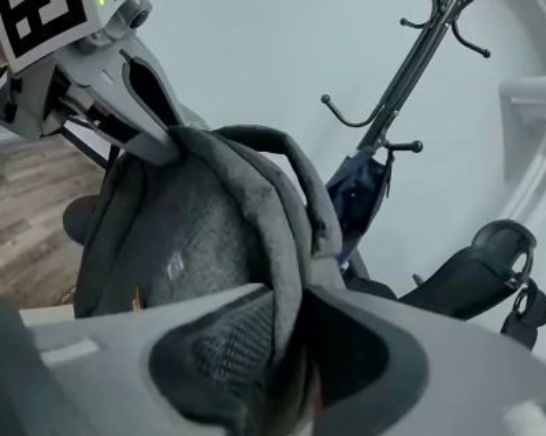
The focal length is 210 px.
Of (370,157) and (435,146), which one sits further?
(435,146)

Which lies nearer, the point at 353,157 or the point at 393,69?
the point at 353,157

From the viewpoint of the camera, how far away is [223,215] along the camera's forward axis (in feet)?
0.427

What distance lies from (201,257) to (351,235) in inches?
14.48

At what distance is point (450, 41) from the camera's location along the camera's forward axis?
680mm

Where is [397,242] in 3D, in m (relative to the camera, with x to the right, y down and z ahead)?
(0.887, 0.202, 1.341)

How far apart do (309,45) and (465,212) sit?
1.593m

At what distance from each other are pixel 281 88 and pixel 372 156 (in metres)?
0.873

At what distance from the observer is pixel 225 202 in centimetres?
13.0

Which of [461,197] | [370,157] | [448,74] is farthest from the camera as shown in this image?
[461,197]

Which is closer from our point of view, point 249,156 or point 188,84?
point 249,156

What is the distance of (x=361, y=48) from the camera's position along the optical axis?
0.816 meters

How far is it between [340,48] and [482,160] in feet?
4.140

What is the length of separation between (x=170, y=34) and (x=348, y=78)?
110.4 cm

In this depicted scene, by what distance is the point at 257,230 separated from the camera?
0.372 ft

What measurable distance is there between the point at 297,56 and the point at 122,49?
43.25 inches

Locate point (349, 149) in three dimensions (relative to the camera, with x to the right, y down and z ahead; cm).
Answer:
(44.5, -39.2, 109.7)

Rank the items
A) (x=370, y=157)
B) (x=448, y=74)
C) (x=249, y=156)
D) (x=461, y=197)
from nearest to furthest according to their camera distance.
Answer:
(x=249, y=156) < (x=370, y=157) < (x=448, y=74) < (x=461, y=197)

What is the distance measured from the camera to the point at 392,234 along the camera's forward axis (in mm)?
1316

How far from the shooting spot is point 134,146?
0.129m

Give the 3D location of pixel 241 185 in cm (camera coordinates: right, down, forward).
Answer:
(-1.9, -1.9, 11.9)

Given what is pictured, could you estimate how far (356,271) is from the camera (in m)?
0.834

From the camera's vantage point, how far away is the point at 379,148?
0.344 m
